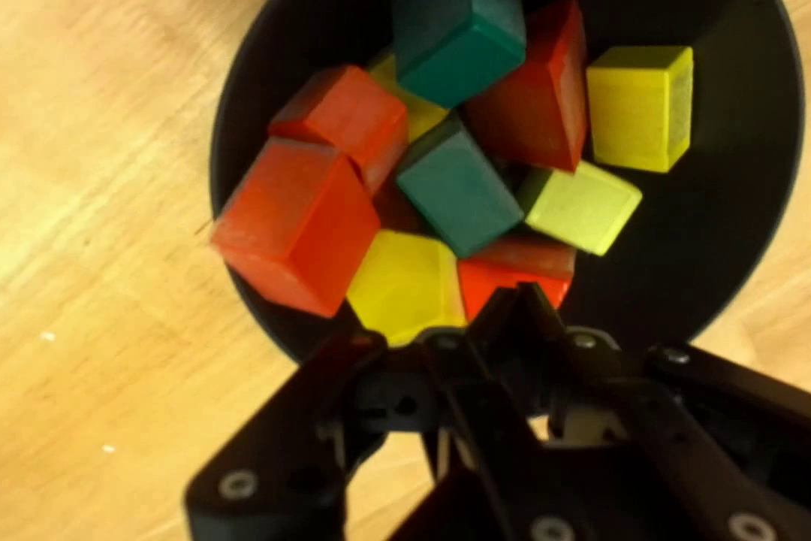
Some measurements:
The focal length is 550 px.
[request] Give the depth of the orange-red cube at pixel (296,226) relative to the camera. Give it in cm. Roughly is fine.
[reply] approximately 15 centimeters
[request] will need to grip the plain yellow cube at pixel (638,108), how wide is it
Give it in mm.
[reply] approximately 32 millimeters
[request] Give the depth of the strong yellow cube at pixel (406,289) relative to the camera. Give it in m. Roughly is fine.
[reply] approximately 0.19 meters
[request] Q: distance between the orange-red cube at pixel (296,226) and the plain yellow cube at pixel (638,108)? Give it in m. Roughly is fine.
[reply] approximately 0.11 meters
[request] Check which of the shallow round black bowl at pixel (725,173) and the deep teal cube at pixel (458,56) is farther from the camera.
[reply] the shallow round black bowl
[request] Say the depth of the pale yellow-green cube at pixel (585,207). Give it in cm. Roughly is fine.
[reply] approximately 20 centimeters
